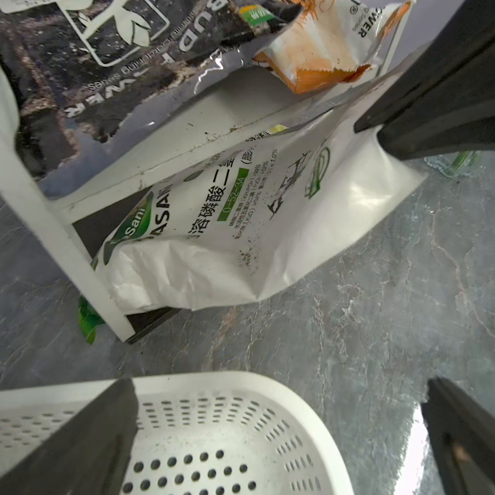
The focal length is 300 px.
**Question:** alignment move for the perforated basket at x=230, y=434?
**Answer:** 38 millimeters left, 164 millimeters down.

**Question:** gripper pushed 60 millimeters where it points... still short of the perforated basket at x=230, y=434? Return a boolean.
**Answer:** True

